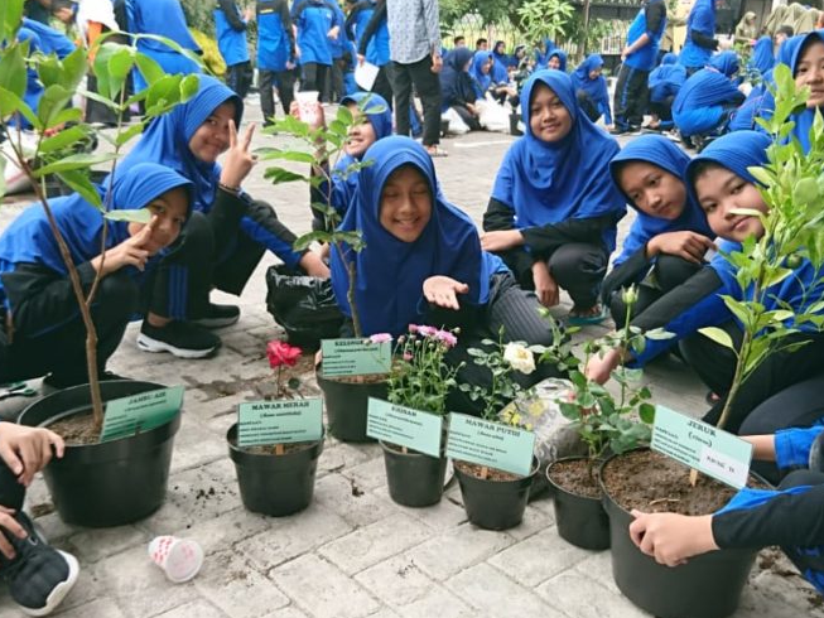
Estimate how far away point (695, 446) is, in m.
1.843
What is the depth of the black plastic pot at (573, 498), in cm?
215.6
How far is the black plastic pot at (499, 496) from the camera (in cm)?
224.6
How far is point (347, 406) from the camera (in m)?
2.703
